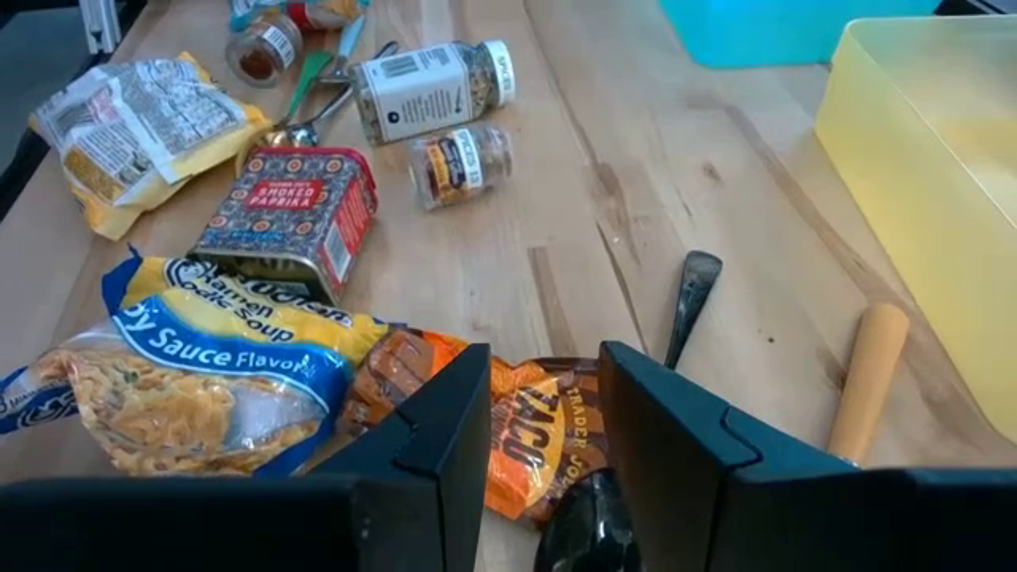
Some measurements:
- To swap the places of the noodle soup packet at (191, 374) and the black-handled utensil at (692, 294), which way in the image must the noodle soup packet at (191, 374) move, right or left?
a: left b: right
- b
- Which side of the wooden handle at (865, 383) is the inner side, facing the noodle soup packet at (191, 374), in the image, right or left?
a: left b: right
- a
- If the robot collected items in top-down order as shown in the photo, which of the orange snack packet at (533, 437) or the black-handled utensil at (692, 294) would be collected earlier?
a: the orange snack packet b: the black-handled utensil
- b
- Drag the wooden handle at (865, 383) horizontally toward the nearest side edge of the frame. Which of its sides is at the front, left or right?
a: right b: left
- a
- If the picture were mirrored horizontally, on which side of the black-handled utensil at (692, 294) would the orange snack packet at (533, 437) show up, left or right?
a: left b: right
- b
